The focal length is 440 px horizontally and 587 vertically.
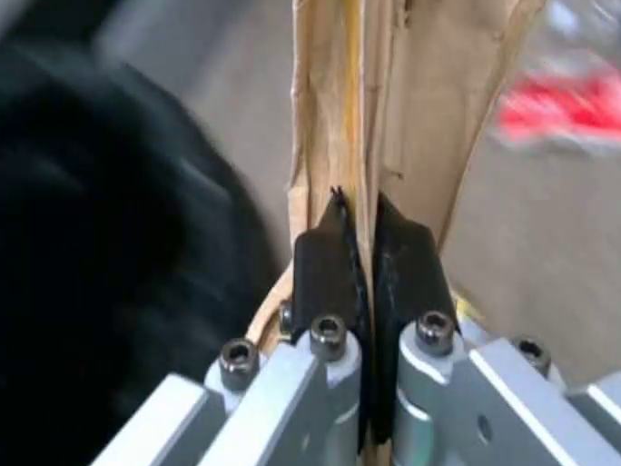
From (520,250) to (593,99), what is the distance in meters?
0.204

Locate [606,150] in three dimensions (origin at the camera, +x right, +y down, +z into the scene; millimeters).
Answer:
(391, -82, 578)

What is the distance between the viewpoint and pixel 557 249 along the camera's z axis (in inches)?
21.37

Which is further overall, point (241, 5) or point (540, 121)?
point (241, 5)

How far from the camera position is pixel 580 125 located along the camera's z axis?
1.953 feet

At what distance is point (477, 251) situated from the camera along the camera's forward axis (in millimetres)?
579

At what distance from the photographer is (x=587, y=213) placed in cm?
55.0

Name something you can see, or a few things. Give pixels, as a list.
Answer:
- bag (384, 50)

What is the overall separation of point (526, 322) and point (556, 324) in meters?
0.032

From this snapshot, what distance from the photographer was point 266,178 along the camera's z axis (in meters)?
0.786

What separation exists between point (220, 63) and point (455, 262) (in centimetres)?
67.7

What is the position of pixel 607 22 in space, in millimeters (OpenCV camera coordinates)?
(456, -243, 668)

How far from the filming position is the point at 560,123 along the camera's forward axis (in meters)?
0.606

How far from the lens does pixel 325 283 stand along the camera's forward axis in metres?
0.107

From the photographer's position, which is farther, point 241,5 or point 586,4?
point 241,5

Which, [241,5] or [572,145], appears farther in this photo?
[241,5]

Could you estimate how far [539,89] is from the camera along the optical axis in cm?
65.3

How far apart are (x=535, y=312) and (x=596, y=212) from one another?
0.439 feet
